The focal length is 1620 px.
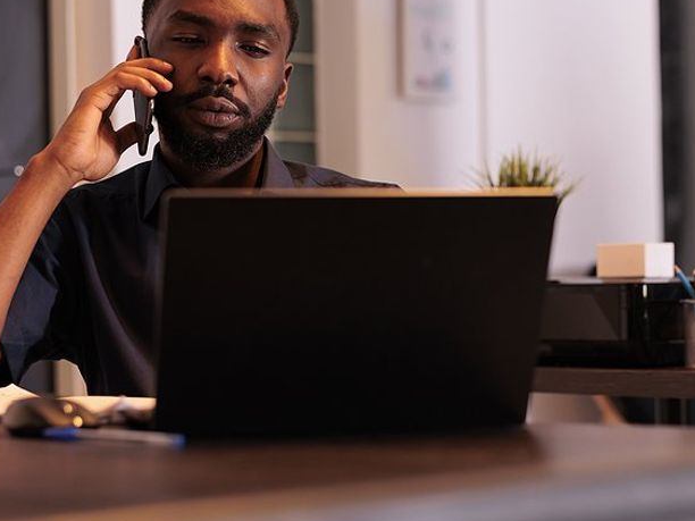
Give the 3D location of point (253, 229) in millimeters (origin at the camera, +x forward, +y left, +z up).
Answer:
(1201, 69, 23)

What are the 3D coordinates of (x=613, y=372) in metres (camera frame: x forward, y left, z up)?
(2.55, -0.42, -0.18)

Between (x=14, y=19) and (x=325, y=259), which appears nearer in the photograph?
(x=325, y=259)

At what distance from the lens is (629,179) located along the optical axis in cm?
513

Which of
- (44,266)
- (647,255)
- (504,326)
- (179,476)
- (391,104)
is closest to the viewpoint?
(179,476)

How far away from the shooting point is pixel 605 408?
15.4 ft

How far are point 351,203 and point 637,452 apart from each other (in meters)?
0.28

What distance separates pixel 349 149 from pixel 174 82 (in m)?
2.12

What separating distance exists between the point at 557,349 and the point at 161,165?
0.76 m

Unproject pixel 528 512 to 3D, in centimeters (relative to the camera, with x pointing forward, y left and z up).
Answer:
(76, -9, -12)

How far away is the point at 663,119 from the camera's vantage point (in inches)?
222

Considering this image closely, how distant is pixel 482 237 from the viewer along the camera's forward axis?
4.11 feet

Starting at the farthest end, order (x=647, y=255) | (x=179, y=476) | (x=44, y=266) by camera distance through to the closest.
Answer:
1. (x=647, y=255)
2. (x=44, y=266)
3. (x=179, y=476)

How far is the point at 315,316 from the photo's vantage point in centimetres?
122

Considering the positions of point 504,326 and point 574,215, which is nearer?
point 504,326

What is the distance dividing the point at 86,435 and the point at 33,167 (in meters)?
0.82

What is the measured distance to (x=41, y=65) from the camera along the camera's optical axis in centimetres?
382

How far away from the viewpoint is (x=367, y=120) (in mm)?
4449

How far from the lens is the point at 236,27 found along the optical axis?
2.31m

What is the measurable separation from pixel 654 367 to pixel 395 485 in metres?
1.87

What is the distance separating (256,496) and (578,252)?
13.9 ft

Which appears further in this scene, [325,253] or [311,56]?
[311,56]

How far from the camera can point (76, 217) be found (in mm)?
2292
